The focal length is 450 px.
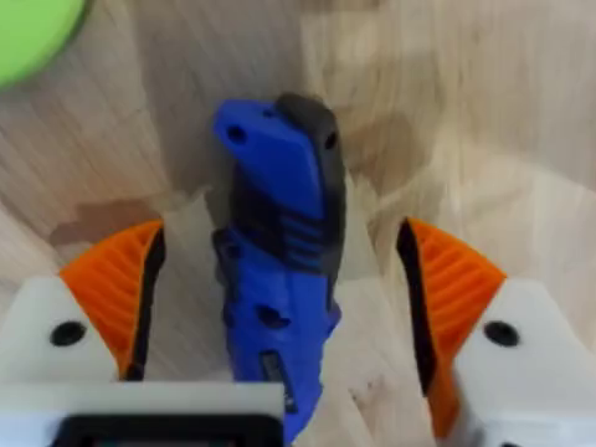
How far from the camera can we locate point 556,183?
25.5cm

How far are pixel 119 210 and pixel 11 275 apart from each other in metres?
0.057

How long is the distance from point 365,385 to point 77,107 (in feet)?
0.840

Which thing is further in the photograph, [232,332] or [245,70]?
[232,332]

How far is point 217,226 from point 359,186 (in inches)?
2.74

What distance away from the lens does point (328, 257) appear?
0.664 feet

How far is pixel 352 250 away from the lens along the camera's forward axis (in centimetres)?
24.1

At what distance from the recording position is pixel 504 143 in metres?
0.228

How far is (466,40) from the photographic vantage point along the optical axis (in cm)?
18.9

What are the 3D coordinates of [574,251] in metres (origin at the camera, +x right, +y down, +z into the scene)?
(0.174, 0.018, 0.297)

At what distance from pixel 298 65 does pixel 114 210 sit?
9.6cm

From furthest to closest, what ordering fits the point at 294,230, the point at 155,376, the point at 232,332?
the point at 155,376, the point at 232,332, the point at 294,230

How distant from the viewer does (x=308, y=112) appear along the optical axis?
7.07 inches

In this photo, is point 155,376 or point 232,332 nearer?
point 232,332

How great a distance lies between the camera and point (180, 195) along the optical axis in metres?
0.193

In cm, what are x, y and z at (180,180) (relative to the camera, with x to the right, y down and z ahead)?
(-5.0, -1.8, 18.9)

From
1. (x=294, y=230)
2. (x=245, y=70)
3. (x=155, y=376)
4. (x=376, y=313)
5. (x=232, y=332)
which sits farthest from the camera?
(x=376, y=313)

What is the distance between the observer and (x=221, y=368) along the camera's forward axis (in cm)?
26.7

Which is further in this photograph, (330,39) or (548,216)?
(548,216)

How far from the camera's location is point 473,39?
7.48 inches

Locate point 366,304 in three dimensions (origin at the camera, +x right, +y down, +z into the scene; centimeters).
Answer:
(4.0, 4.8, 27.0)

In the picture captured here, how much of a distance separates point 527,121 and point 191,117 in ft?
0.523
